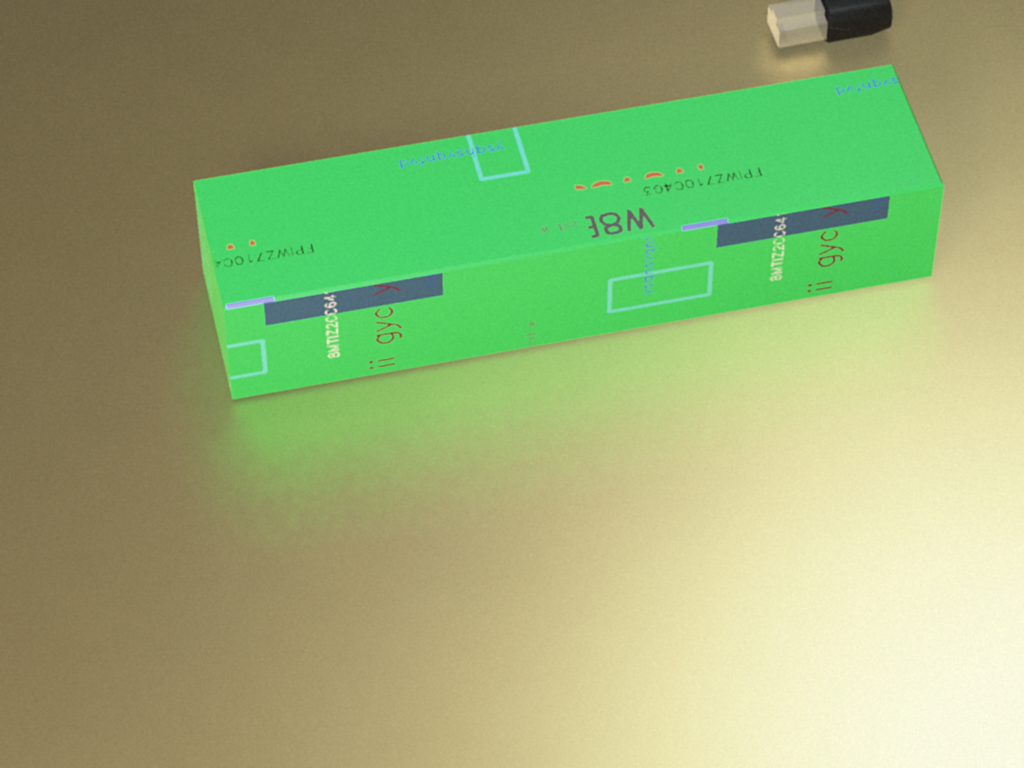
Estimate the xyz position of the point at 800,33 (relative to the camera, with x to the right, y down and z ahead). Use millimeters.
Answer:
(85, -103, 1009)

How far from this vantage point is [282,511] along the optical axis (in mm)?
906

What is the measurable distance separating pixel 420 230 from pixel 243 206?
4.9 centimetres

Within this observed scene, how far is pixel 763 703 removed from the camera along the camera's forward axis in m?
0.867

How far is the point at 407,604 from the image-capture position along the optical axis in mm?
887

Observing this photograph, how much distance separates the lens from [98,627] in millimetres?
882

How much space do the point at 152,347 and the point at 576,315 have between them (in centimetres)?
11.7

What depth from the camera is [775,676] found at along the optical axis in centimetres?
87.2

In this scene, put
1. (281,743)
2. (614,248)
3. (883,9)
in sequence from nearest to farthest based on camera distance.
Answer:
(281,743)
(614,248)
(883,9)

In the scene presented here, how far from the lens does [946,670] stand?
2.865 ft

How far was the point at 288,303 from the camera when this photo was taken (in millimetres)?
905

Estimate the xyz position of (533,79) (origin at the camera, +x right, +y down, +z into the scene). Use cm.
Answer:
(0.6, -8.9, 100.8)

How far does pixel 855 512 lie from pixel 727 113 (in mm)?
120

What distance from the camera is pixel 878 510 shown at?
90.6cm

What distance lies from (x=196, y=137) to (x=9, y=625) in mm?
177

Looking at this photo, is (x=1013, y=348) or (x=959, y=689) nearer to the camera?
(x=959, y=689)

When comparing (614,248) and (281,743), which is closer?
(281,743)
